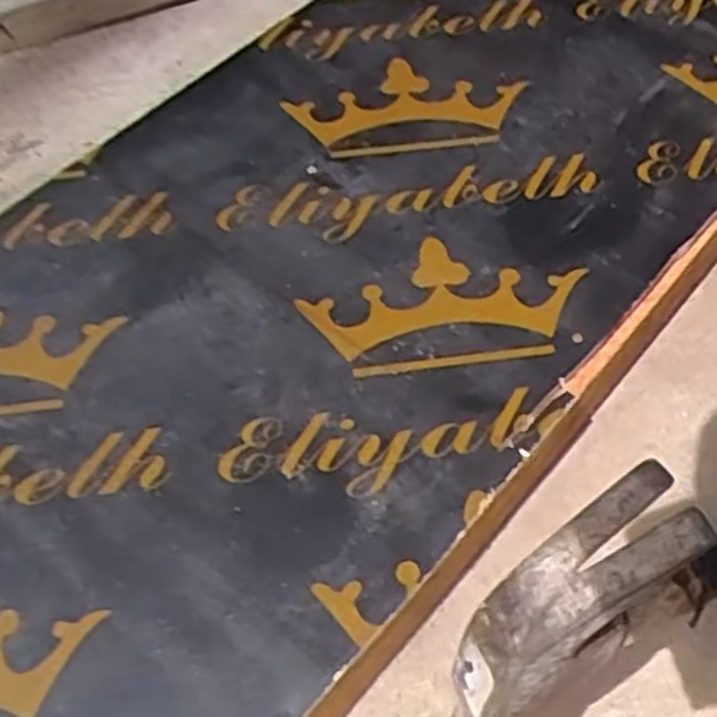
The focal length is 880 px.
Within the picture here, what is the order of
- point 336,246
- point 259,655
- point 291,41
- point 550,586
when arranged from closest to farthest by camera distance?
point 550,586
point 259,655
point 336,246
point 291,41

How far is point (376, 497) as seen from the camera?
0.458 m

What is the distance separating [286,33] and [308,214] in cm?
19.8

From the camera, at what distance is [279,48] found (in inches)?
27.15

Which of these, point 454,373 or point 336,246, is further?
point 336,246

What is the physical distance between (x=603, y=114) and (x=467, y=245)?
0.158 meters

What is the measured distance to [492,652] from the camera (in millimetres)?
263

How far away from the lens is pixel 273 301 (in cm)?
53.8

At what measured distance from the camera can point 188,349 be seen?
528mm

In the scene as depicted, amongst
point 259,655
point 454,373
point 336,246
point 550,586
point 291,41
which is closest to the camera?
point 550,586

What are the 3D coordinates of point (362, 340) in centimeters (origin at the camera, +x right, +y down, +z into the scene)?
(0.3, -1.0, 51.6)

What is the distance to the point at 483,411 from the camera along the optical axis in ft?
1.570

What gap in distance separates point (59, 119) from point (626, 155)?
0.463 m

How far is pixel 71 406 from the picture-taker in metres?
0.508

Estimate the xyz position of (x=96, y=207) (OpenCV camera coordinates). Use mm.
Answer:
(-169, -98, 596)

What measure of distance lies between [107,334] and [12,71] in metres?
0.371

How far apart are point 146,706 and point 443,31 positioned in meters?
0.521

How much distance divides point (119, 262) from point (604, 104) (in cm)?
34.8

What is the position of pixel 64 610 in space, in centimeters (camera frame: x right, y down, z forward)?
(-14.1, 12.2, 44.3)

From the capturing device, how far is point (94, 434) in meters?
0.497

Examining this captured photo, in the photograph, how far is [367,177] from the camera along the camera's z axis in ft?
1.940
